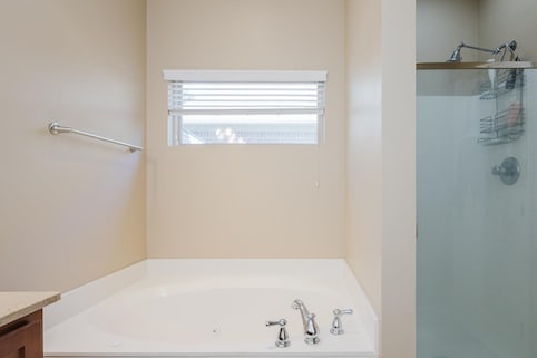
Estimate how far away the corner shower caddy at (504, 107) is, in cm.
177.4
